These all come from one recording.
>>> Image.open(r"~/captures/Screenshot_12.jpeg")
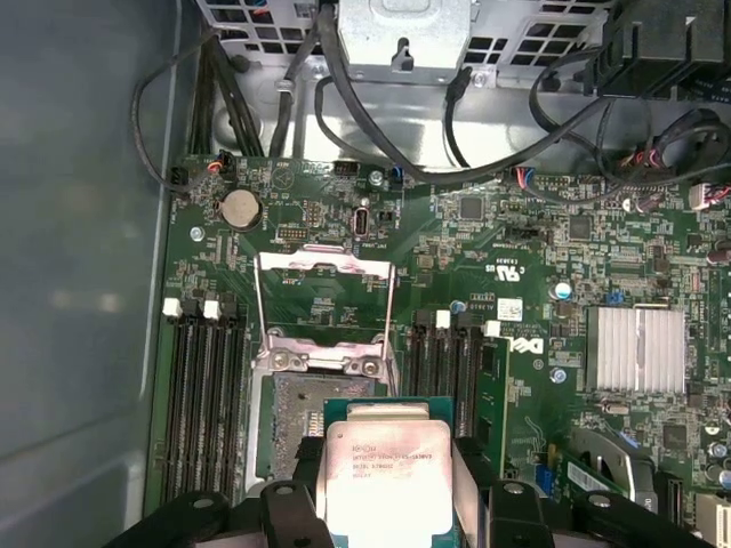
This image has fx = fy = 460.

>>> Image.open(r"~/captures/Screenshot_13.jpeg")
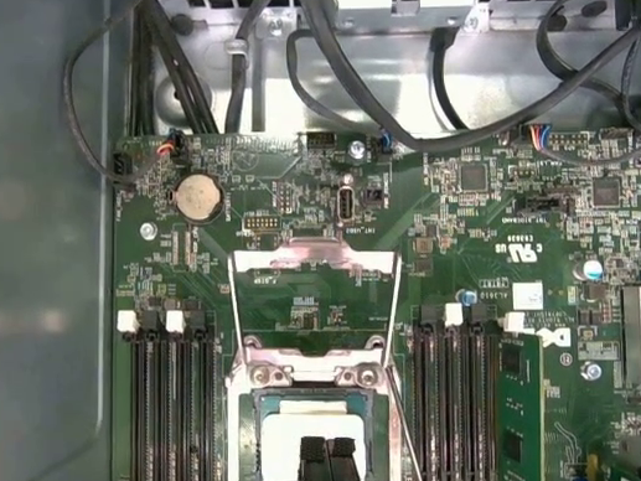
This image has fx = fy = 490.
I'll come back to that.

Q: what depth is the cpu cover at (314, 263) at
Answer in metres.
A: 0.219 metres.
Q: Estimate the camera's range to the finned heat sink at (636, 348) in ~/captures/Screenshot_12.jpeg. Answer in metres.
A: 0.223 metres.
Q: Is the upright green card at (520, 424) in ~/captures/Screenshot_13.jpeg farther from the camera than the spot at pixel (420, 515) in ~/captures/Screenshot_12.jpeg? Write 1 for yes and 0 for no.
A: 1
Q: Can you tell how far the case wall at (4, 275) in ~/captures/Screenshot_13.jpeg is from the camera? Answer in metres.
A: 0.144 metres.
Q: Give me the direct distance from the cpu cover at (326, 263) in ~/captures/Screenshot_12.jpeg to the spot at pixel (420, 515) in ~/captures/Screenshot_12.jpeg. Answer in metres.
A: 0.130 metres.
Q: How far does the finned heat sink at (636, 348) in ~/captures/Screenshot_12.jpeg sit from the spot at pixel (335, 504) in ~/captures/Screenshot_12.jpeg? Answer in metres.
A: 0.167 metres.
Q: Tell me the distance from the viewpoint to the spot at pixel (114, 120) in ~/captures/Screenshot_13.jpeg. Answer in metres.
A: 0.225 metres.
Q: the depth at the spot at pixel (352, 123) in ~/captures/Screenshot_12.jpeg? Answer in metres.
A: 0.261 metres.
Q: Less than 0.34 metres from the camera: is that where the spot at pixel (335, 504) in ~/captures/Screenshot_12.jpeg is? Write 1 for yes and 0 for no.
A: 1
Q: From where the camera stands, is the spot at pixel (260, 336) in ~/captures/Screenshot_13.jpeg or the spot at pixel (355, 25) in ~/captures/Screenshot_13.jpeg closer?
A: The spot at pixel (355, 25) in ~/captures/Screenshot_13.jpeg.
